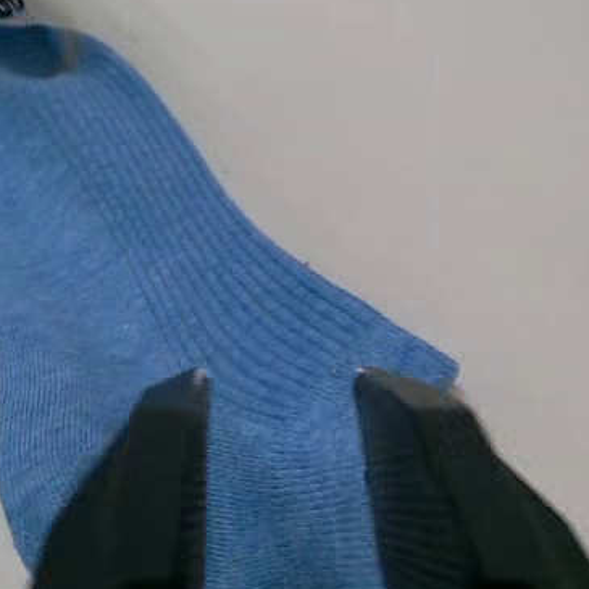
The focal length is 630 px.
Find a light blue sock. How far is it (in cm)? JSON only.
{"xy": [115, 270], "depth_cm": 17.2}
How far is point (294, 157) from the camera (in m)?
0.194
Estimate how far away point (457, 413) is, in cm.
7.7
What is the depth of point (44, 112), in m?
0.200
